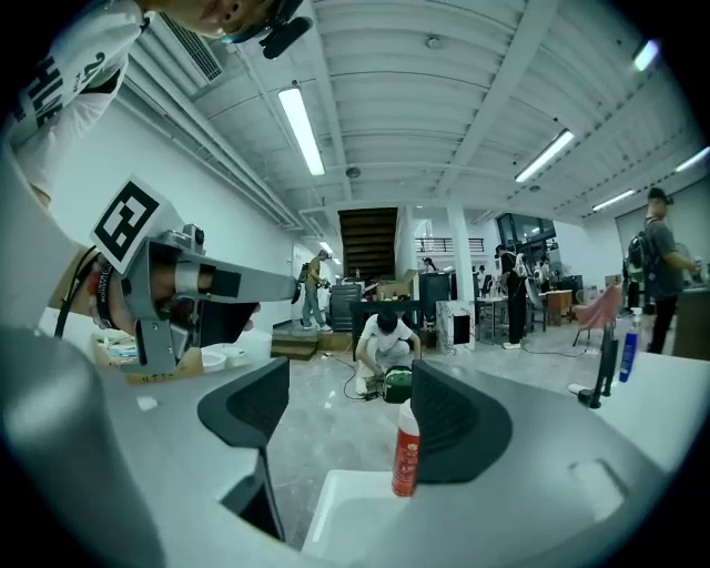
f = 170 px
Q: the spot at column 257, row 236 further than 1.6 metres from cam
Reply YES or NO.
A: YES.
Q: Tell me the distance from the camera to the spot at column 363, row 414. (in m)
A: 1.11 metres.
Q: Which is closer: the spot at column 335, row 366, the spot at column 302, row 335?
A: The spot at column 335, row 366.
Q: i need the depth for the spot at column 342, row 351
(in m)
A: 2.65 metres.
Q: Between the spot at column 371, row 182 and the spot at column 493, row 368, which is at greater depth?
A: The spot at column 371, row 182.
